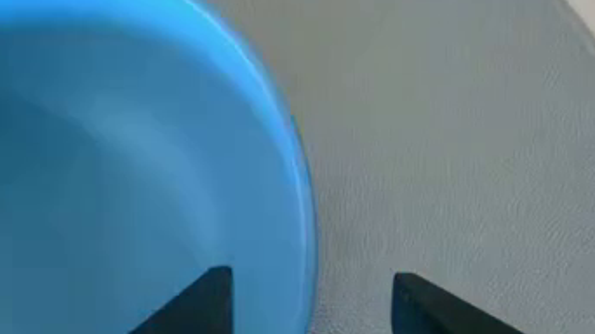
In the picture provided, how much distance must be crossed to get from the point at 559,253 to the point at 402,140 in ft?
0.201

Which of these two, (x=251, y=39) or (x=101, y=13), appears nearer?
(x=101, y=13)

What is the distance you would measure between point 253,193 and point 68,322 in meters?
0.073

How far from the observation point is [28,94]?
17.2cm

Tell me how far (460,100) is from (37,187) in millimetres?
143

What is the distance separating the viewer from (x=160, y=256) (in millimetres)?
175

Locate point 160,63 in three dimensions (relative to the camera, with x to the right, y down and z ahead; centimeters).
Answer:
(-4.0, -3.0, 16.3)

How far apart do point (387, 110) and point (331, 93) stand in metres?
0.020

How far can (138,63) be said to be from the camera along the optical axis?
16.5 centimetres

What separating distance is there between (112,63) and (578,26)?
0.505ft

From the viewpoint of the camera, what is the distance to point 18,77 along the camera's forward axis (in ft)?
0.552

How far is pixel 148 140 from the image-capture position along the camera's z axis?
0.581 ft

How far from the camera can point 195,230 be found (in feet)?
0.572

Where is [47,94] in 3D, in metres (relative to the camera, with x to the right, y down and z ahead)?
(-0.078, -0.023, 0.173)

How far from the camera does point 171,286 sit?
6.81 inches

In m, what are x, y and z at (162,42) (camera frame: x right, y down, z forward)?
(-0.038, -0.035, 0.158)

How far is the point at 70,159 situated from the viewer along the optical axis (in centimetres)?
17.9

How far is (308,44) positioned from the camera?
0.200 m

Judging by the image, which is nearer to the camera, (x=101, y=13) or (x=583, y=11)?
(x=101, y=13)

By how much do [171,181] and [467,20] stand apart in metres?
0.115
